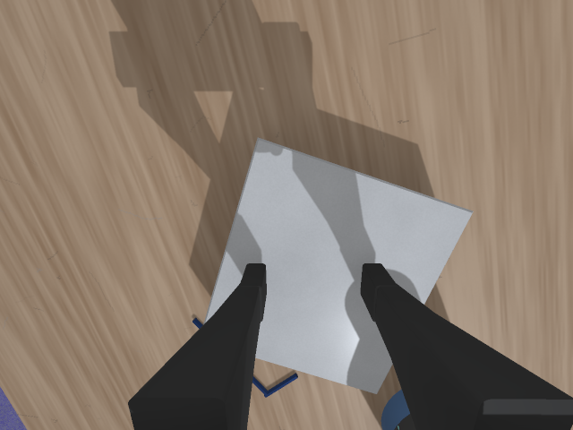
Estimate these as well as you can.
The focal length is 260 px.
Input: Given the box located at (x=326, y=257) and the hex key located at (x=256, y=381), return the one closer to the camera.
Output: The box
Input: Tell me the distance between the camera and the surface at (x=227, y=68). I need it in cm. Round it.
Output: About 12 centimeters
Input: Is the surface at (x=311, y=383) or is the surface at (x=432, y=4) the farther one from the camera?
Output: The surface at (x=311, y=383)
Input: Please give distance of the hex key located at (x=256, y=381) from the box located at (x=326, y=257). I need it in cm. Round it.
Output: About 11 centimeters
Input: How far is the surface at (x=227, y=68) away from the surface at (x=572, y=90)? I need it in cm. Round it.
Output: About 16 centimeters
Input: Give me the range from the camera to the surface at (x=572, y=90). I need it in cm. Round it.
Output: About 12 centimeters
